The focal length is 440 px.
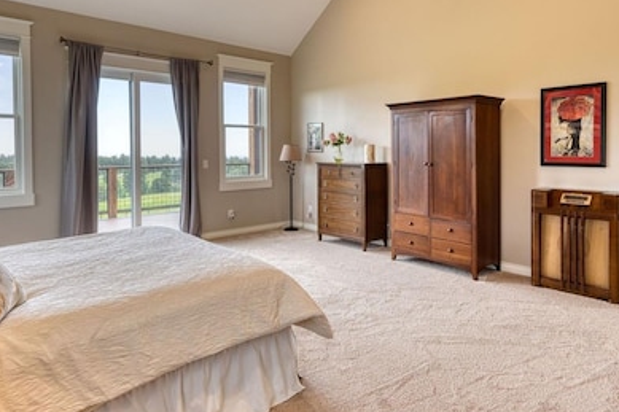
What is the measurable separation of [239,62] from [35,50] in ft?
8.45

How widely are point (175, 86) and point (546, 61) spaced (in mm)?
4427

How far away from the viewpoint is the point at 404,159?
16.1 feet

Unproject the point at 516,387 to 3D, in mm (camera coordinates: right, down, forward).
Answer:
(1148, 982, 2493)

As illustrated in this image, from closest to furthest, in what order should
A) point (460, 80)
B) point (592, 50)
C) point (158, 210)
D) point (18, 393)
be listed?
point (18, 393), point (592, 50), point (460, 80), point (158, 210)

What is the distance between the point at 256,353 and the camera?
2394 mm

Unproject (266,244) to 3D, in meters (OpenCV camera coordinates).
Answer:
(-0.56, 0.48, 6.01)

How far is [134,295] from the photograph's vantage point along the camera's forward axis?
6.81ft

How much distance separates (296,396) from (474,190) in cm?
274

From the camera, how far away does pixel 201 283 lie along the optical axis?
2232 mm

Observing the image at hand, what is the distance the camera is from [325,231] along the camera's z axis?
6104mm

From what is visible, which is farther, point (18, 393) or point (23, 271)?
point (23, 271)

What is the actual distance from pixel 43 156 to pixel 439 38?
4.67 metres

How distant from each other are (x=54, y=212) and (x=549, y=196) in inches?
204

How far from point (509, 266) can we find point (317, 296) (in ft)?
6.96

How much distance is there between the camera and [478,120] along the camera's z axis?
419 cm

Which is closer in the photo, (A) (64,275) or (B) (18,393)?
(B) (18,393)

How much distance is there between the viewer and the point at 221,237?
638 centimetres

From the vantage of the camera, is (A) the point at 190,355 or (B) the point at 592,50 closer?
(A) the point at 190,355

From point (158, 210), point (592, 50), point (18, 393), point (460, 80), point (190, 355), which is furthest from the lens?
point (158, 210)

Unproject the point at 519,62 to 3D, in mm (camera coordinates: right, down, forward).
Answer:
(2152, -1472, 4225)

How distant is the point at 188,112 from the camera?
5867 millimetres

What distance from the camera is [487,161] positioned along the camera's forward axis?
4.37 metres
